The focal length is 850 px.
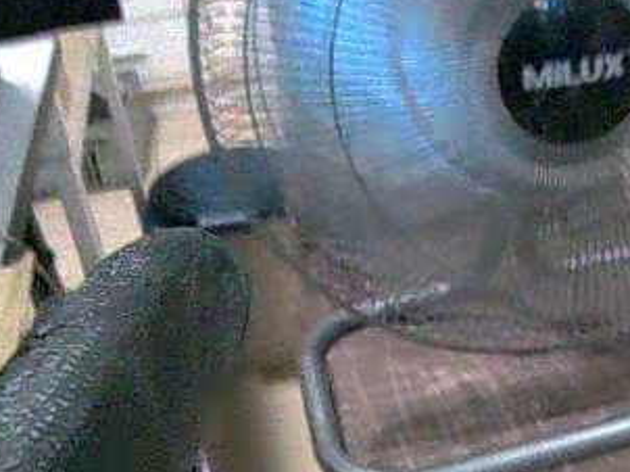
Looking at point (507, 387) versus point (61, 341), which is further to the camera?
point (507, 387)

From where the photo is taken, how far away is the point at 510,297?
59.7 cm

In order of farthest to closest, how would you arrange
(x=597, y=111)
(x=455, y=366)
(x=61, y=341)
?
(x=455, y=366) → (x=597, y=111) → (x=61, y=341)

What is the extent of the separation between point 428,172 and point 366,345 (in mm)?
205

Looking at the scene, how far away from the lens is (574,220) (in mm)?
563

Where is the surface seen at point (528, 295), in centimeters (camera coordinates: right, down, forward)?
(15.3, 4.3, 59.6)

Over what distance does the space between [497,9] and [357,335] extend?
0.32m

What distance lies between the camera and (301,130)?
1.668 feet

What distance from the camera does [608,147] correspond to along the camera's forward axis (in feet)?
1.67

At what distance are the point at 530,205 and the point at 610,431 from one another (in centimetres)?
15.9

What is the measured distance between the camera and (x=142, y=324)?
0.08 metres

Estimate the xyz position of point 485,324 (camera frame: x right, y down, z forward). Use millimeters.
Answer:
(125, 65, 618)

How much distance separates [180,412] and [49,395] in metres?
0.02

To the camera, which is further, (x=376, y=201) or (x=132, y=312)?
(x=376, y=201)

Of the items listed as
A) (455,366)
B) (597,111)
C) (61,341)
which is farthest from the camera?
(455,366)

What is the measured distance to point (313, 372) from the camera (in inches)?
25.46

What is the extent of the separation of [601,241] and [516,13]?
0.627ft

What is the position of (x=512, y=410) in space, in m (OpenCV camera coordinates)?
(0.140, 0.124, 0.595)

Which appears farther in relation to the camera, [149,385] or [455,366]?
[455,366]

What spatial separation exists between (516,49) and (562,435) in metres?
0.26

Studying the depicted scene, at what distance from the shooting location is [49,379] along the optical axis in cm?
7.1

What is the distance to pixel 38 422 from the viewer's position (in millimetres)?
67

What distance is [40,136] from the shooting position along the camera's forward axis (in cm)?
52.7
